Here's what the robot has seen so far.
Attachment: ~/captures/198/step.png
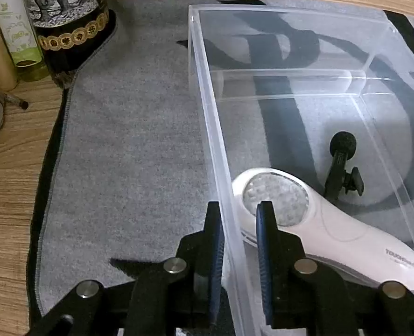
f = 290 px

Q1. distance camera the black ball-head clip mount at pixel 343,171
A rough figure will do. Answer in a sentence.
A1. The depth of the black ball-head clip mount at pixel 343,171 is 7 inches.

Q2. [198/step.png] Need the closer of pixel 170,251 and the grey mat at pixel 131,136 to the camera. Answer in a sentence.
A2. From the camera's viewpoint, the closer of pixel 170,251 and the grey mat at pixel 131,136 is pixel 170,251.

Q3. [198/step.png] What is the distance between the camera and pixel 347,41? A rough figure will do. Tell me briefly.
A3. Pixel 347,41 is at a depth of 7 inches.

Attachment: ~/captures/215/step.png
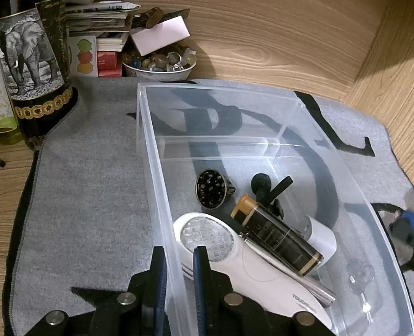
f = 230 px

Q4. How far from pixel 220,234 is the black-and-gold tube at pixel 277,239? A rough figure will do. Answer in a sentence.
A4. The straight-line distance between the black-and-gold tube at pixel 277,239 and pixel 220,234 is 2 inches.

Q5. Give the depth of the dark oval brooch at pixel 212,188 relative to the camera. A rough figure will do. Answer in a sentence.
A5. In this image, the depth of the dark oval brooch at pixel 212,188 is roughly 8 inches.

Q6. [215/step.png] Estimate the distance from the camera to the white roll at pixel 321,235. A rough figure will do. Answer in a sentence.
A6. The depth at the white roll at pixel 321,235 is 6 inches.

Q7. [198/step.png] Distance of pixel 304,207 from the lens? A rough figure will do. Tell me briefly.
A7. Pixel 304,207 is at a depth of 6 inches.

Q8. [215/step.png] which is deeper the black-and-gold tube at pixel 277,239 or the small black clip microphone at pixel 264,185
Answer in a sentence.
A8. Seen from the camera, of the black-and-gold tube at pixel 277,239 and the small black clip microphone at pixel 264,185 the further one is the small black clip microphone.

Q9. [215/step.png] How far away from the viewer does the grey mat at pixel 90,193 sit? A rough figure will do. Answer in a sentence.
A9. The estimated depth of the grey mat at pixel 90,193 from the camera is 7 inches.

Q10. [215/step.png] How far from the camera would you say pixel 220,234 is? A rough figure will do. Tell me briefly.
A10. The range from the camera to pixel 220,234 is 6 inches.

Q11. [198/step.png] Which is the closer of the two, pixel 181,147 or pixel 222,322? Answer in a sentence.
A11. Of pixel 181,147 and pixel 222,322, the camera is closer to pixel 222,322.

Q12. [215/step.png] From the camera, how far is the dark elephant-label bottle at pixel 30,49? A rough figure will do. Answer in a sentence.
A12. The dark elephant-label bottle at pixel 30,49 is at a depth of 5 inches.

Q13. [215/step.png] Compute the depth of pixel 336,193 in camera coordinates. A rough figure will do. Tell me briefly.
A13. The depth of pixel 336,193 is 7 inches.

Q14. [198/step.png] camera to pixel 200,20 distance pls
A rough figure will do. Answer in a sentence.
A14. The estimated depth of pixel 200,20 from the camera is 7 inches.

